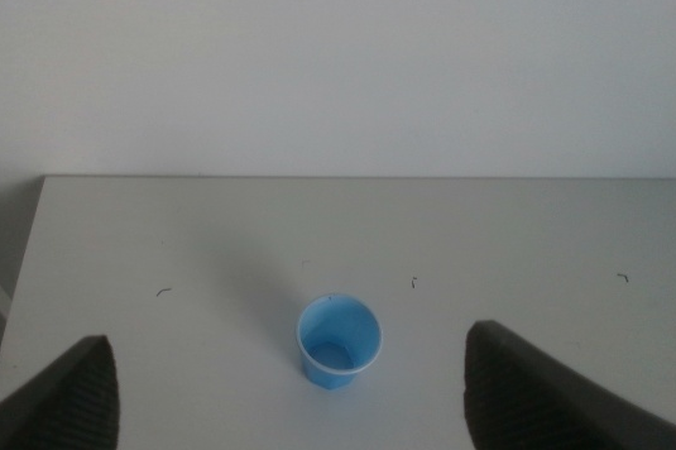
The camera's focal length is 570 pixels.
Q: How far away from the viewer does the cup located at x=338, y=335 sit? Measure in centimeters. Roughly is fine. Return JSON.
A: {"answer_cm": 52}
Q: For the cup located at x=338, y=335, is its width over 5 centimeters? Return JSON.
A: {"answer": true}
